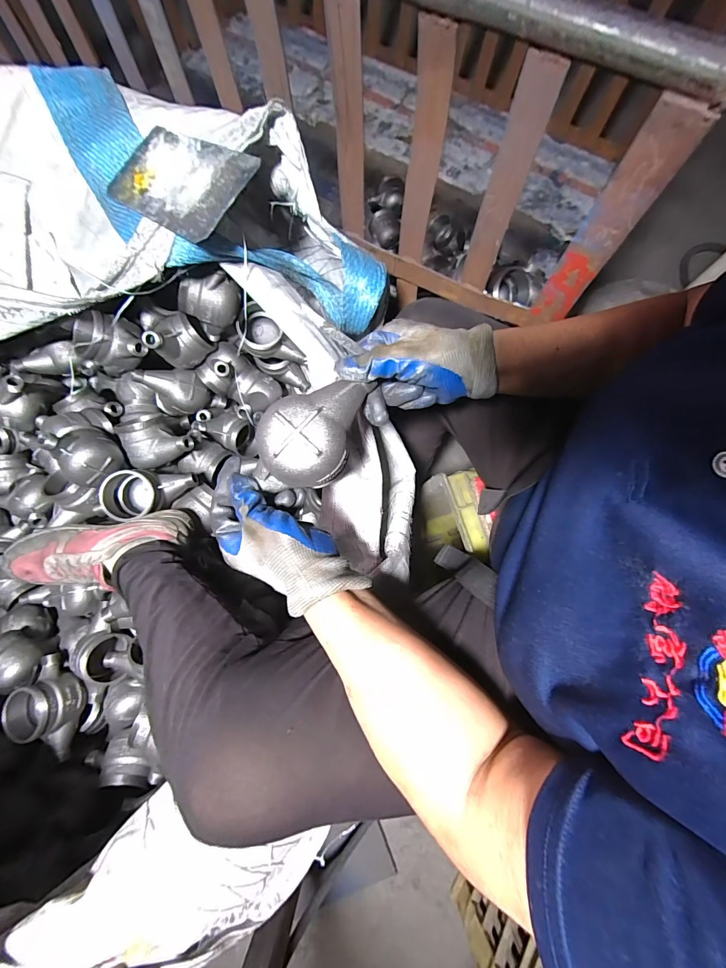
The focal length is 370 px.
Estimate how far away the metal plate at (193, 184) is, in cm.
45.0
